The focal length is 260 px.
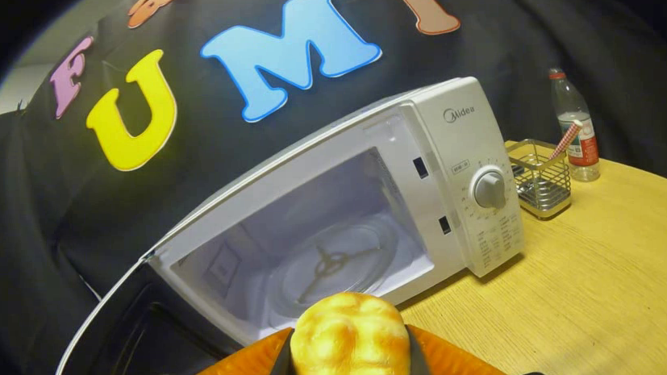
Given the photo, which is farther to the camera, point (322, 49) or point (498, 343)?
point (322, 49)

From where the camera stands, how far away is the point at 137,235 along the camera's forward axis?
54.9cm

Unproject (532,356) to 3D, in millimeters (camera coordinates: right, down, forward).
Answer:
(174, 159, 130)

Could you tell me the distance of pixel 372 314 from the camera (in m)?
0.11

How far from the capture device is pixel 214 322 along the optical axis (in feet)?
0.75

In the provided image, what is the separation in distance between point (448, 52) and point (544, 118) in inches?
13.01

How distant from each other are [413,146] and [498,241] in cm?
14.9

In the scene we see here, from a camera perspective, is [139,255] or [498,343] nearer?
[498,343]

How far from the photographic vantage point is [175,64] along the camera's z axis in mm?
495

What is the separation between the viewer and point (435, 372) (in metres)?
0.07

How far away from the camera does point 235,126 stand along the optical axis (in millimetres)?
548

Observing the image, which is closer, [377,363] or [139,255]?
[377,363]

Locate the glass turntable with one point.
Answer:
(331, 265)

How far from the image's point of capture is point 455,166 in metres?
0.20

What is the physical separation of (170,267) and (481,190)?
299 millimetres

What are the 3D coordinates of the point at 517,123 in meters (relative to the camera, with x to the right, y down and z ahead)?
(0.460, -0.211, 0.541)

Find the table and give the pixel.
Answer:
(594, 306)

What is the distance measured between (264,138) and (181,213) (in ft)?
0.94

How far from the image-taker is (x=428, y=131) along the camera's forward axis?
0.19 m
